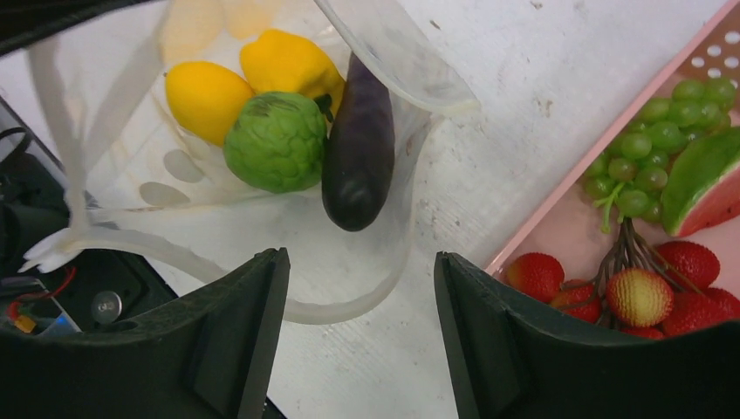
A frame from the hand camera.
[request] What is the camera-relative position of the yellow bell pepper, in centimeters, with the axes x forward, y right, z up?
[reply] (29.4, -6.3, 11.2)
